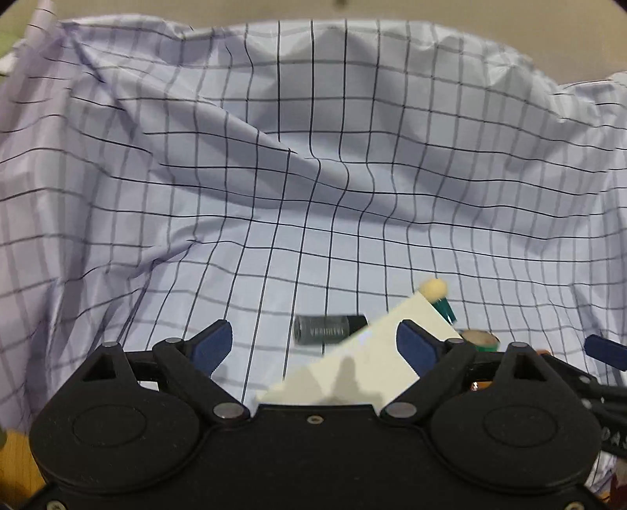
camera proximity the white box at (x=361, y=369) vs the checked cloth at (x=313, y=176):
the white box
camera depth of the dark cylinder at (x=329, y=329):
28.7 centimeters
straight-line distance the white box at (x=361, y=369) to the checked cloth at (x=313, y=176):
25.6 centimeters
pixel (x=177, y=329) camera range:
25.1 centimeters
distance camera to pixel (x=430, y=84):
29.1 centimeters
distance camera to pixel (x=319, y=459):
4.6 centimeters
point-to-point distance pixel (x=177, y=329)–the dark cylinder at (x=329, y=329):
15.0 centimeters
